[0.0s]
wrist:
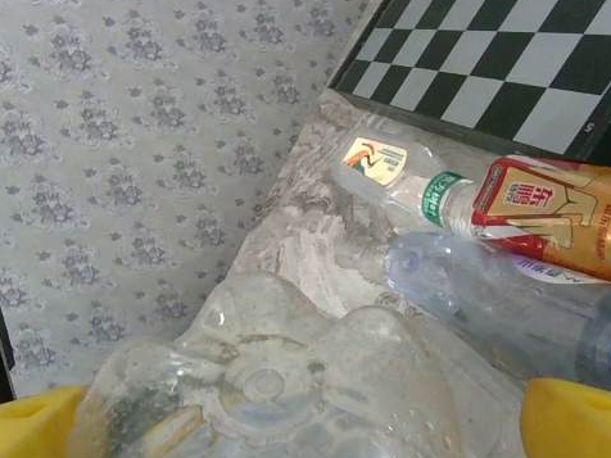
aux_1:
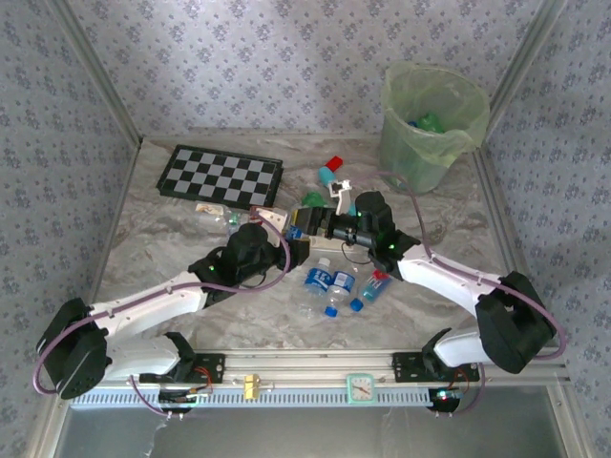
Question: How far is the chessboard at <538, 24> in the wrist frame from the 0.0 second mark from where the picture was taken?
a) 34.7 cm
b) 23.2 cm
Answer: a)

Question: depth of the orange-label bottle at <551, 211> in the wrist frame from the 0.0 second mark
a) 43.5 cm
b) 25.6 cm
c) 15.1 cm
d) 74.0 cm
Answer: b)

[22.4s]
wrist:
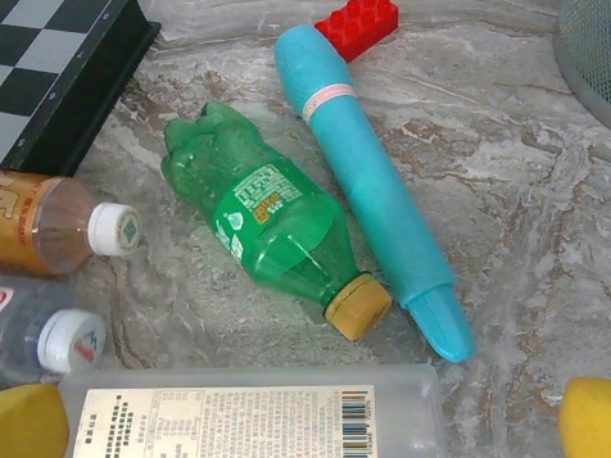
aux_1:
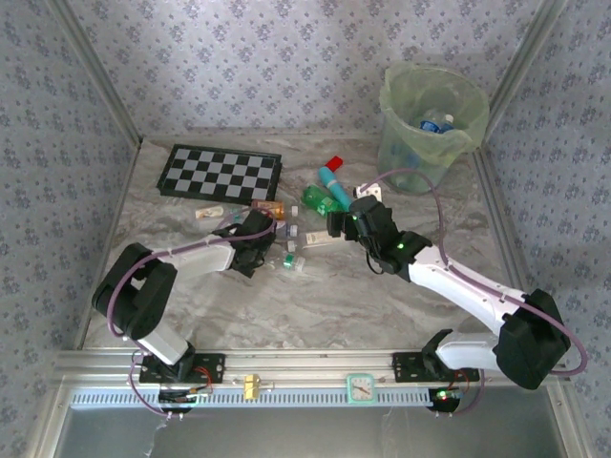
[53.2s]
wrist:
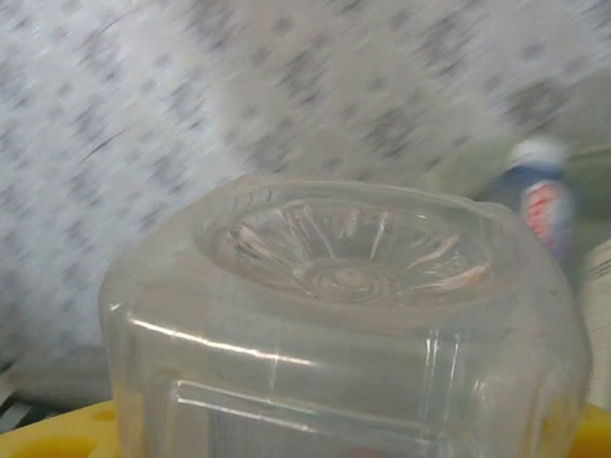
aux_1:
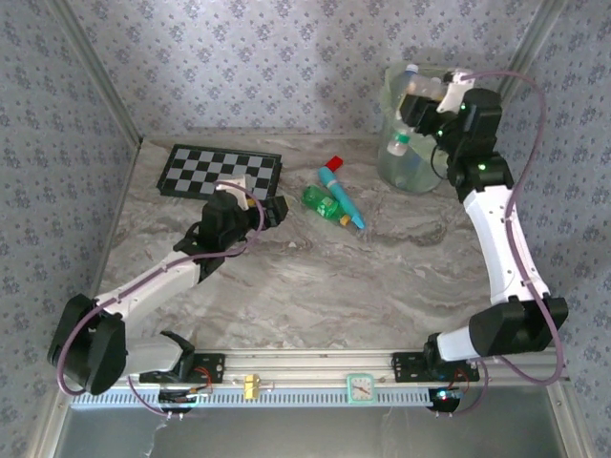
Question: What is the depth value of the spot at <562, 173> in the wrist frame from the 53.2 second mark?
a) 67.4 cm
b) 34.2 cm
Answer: b)

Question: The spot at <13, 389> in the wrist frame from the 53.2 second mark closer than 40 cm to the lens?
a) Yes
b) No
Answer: b)

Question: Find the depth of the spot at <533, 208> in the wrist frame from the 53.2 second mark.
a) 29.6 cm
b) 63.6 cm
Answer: a)

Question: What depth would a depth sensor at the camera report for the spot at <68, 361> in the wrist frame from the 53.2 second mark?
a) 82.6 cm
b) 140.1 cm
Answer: a)

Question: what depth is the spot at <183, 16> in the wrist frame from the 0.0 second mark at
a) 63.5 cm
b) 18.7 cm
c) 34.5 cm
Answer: a)

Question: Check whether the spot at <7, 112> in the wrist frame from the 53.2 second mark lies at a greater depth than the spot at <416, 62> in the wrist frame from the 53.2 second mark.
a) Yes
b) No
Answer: a)

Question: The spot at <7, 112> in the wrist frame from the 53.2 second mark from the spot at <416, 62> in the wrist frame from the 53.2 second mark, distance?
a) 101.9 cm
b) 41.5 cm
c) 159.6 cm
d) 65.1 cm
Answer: b)

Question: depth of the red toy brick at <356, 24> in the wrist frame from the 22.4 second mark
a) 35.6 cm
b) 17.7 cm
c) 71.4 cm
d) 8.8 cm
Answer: a)

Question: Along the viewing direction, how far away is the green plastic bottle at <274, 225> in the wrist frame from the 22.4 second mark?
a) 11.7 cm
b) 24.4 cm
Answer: b)

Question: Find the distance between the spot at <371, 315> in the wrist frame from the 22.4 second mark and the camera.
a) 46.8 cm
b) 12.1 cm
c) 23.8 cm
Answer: c)

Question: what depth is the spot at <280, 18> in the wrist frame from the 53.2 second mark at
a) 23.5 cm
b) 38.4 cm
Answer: b)

